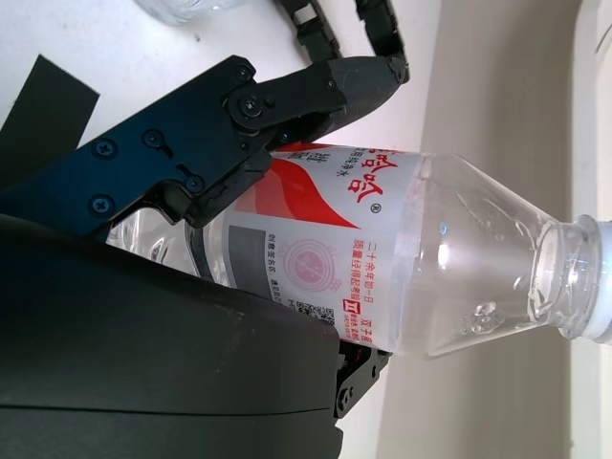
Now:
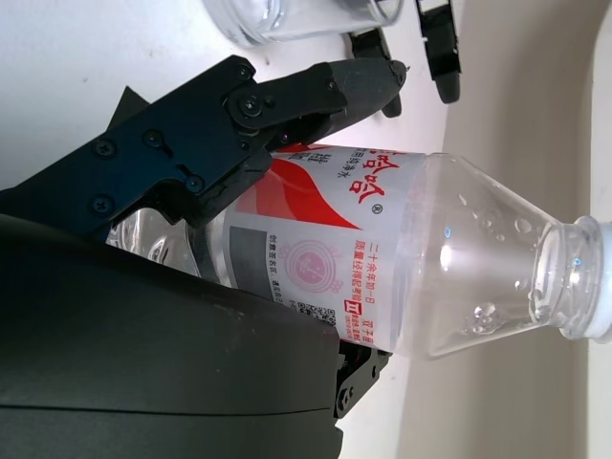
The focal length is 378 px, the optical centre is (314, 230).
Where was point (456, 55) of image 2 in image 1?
[396, 36]
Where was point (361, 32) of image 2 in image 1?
[305, 19]
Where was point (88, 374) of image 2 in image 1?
on the gripper
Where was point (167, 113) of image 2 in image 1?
on the gripper
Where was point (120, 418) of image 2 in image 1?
on the gripper
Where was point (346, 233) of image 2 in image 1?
moved
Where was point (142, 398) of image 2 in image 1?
on the gripper
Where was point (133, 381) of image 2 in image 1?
on the gripper
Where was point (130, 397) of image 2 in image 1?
on the gripper
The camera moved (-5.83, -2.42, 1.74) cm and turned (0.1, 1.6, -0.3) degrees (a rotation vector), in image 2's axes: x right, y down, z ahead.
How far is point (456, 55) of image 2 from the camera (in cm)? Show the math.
In image 1: (396, 36)
Lens distortion: small
Corrected for the turn = (396, 36) rotated by (-0.1, -1.6, 0.3) degrees = (386, 38)
Disparity in x = 386 - 456 = -70 px
Pixels from centre = 386 - 314 = 72 px
Depth = (focal length · move right - pixels from centre · move ahead) / disparity = (378 · (-5.83) - 72 · 1.74) / (-70) = (-2203.74 - 125.28) / (-70) = -2329.02 / (-70) = 33.3 cm
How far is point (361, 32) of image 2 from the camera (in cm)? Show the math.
In image 1: (305, 19)
Lens distortion: small
Corrected for the turn = (305, 19) rotated by (-0.1, -1.6, 0.3) degrees = (296, 20)
Disparity in x = 296 - 361 = -65 px
Pixels from centre = 296 - 314 = -18 px
Depth = (focal length · move right - pixels from centre · move ahead) / disparity = (378 · (-5.83) - (-18) · 1.74) / (-65) = (-2203.74 - (-31.32)) / (-65) = -2172.42 / (-65) = 33.4 cm
